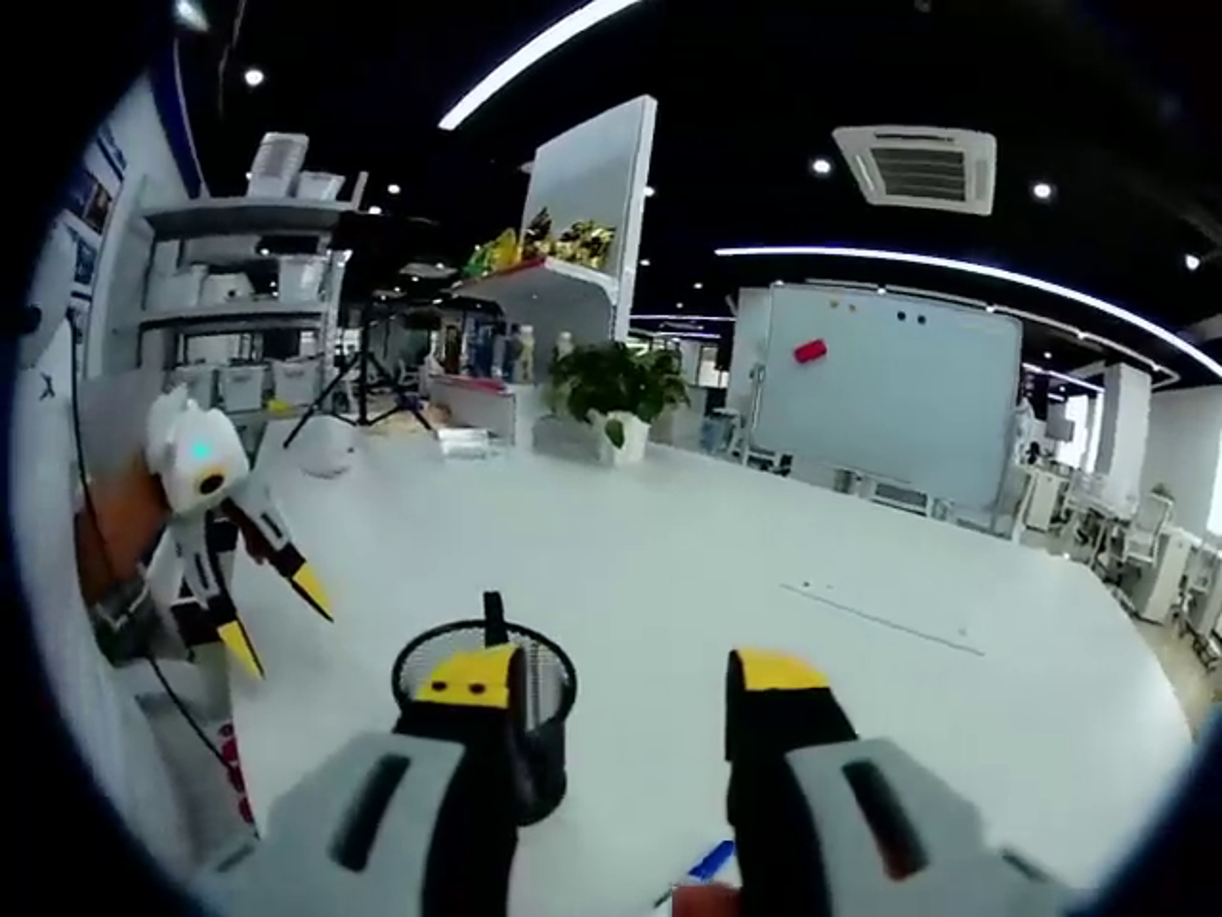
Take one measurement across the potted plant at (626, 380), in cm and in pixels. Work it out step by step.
True size ≈ 25.0 cm
Opposite edges: (585, 423), (655, 350)
Apparent size = √((655 − 585)² + (423 − 350)²) = 101 px
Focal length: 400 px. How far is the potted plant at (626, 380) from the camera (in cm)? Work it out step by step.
Distance from the camera = focal length × true size / apparent size = 400 × 25.0 / 101 = 99.0 cm
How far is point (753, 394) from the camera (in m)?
1.364
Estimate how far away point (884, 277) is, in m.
3.692
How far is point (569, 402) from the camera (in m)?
0.962
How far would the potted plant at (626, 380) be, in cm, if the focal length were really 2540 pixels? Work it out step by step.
Distance from the camera = focal length × true size / apparent size = 2540 × 25.0 / 101 = 628.7 cm
